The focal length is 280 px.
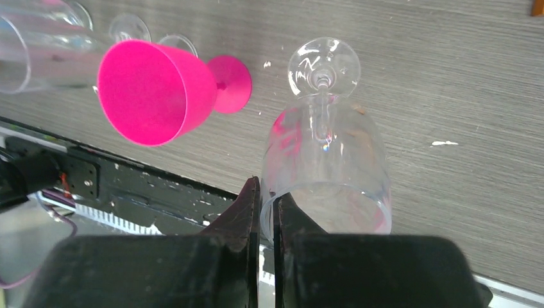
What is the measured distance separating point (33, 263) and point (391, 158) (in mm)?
739

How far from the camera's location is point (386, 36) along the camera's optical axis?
308 millimetres

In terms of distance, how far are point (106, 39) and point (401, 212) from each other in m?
0.475

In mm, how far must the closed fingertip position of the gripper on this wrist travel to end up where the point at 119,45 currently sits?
165

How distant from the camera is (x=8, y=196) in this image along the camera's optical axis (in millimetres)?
390

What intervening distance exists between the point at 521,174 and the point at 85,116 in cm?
61.0

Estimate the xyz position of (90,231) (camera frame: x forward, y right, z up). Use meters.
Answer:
(0.518, -0.346, -0.144)

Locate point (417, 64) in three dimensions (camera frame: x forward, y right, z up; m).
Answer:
(0.308, 0.161, 0.101)

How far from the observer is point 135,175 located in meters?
0.453

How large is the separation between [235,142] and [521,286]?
414 millimetres

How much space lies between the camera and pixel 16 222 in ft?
1.847

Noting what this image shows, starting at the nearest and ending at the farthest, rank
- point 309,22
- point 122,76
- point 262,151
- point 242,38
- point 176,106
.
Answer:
point 122,76
point 176,106
point 309,22
point 242,38
point 262,151

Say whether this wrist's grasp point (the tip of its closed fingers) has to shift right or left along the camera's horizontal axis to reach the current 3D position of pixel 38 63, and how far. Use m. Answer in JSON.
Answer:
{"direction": "left", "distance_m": 0.159}

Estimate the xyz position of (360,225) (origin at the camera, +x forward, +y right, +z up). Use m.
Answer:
(0.136, 0.043, -0.035)

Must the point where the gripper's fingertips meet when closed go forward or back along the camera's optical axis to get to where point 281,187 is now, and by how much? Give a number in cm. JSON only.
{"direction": "back", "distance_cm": 3.0}

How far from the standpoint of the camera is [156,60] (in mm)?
246

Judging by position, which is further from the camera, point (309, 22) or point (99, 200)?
point (99, 200)

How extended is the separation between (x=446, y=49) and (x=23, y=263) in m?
0.862

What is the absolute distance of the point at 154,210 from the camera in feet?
1.506

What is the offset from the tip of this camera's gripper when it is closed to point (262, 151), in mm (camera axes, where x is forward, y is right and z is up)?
(236, -12, 22)

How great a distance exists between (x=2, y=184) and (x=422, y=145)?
0.567 metres

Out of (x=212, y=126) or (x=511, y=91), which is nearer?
(x=511, y=91)

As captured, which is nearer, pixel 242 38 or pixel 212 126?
pixel 242 38

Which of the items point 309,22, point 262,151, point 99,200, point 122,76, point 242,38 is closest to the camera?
point 122,76

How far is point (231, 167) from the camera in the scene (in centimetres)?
40.5

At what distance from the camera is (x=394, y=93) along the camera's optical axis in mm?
322

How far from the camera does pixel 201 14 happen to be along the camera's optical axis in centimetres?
35.2
